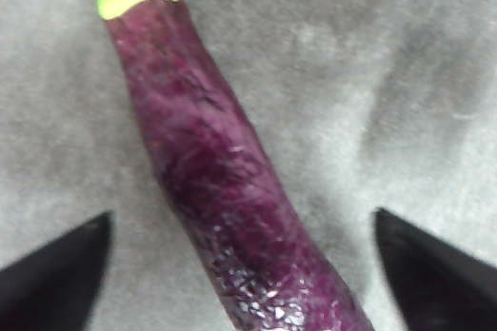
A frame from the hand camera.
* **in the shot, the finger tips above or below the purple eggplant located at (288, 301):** above
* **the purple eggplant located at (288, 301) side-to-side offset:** right by 1.3 cm
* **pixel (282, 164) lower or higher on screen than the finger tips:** higher
